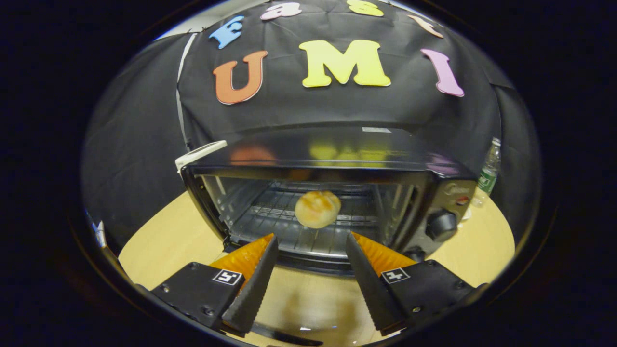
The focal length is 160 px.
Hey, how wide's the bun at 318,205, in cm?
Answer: 7.2 cm
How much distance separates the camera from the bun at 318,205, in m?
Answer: 0.231 m
